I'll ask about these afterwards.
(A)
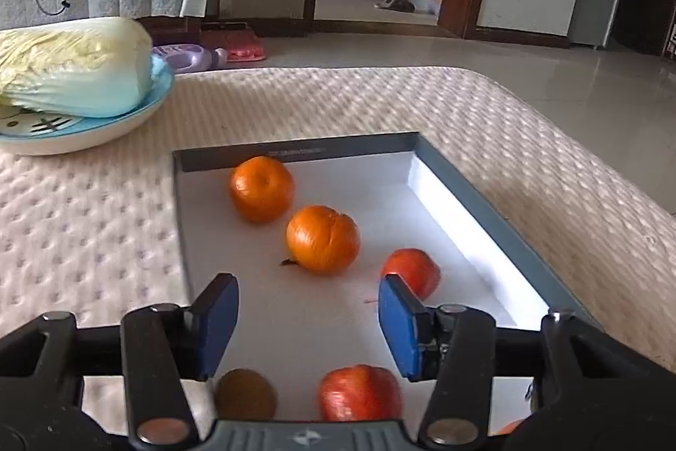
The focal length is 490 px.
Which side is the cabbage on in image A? left
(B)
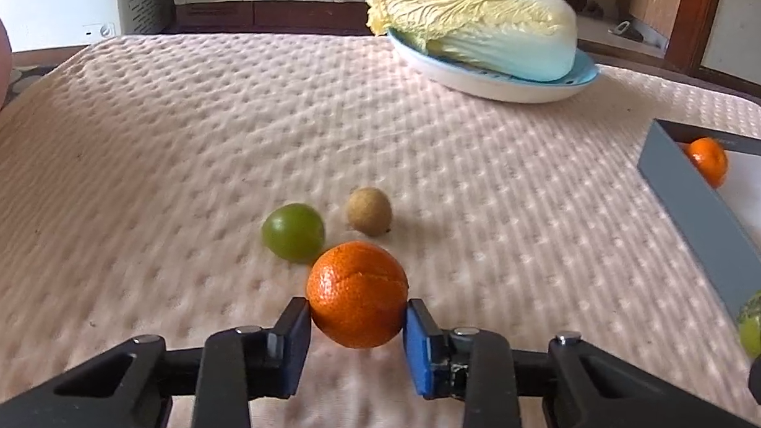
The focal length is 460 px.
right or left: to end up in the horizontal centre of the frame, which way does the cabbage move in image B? left
